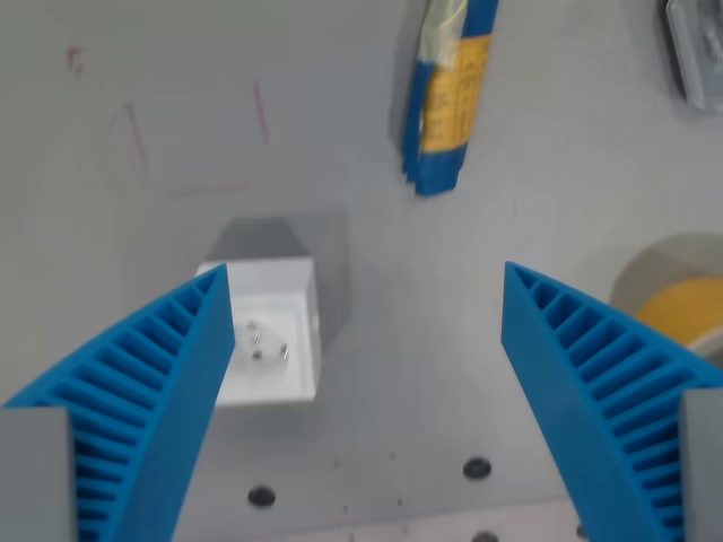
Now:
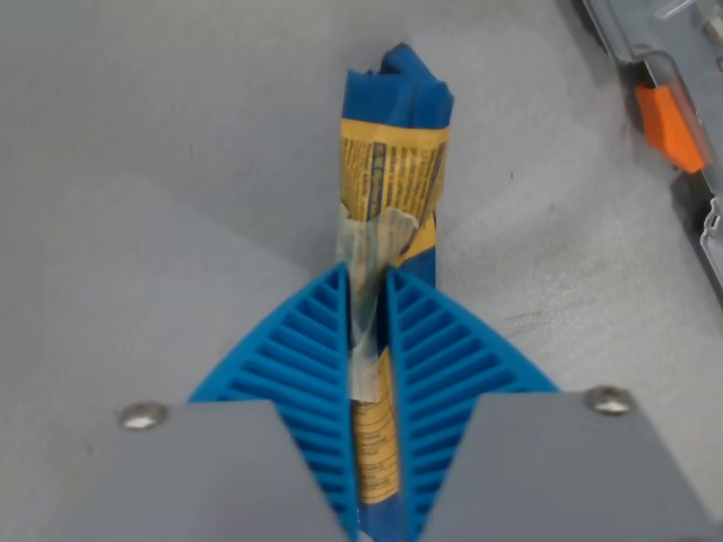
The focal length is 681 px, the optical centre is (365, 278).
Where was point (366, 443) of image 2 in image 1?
[436, 105]
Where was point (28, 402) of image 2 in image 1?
[195, 68]
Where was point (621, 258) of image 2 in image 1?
[614, 25]
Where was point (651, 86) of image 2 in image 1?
out of view
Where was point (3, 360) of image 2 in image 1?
[187, 31]
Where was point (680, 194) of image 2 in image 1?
out of view
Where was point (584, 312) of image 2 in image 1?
[583, 63]
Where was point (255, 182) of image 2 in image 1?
out of view
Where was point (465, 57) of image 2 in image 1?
out of view
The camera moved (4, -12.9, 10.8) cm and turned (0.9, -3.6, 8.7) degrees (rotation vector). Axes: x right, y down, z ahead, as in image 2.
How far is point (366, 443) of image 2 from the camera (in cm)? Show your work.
Same point in image 1: (436, 105)
Lens distortion: small
With the camera's turn undone = (436, 105) rotated by (-0.9, 3.6, -8.7) degrees = (453, 103)
Disparity in y = 103 - 443 = -340 px
Pixels from centre = 103 - 278 = -175 px
Depth = (focal length * move down - pixels from centre * move ahead) / disparity = (681 * (-12.9) - (-175) * 10.8) / (-340) = (-8784.9 - (-1890)) / (-340) = -6894.9 / (-340) = 20.3 cm
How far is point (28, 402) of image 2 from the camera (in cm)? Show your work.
Same point in image 1: (195, 68)
Lens distortion: small
With the camera's turn undone = (195, 68) rotated by (-0.9, 3.6, -8.7) degrees = (212, 107)
Disparity in y = 107 - 402 = -295 px
Pixels from centre = 107 - 278 = -171 px
Depth = (focal length * move down - pixels from centre * move ahead) / disparity = (681 * (-12.9) - (-171) * 10.8) / (-295) = (-8784.9 - (-1846.8)) / (-295) = -6938.1 / (-295) = 23.5 cm
